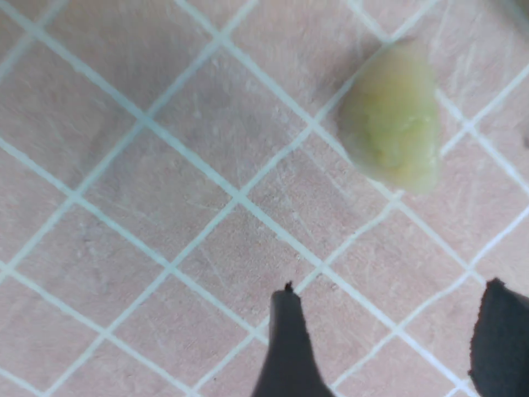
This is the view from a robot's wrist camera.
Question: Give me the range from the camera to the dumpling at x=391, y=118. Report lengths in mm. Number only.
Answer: 171

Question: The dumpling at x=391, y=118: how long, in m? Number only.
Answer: 0.052

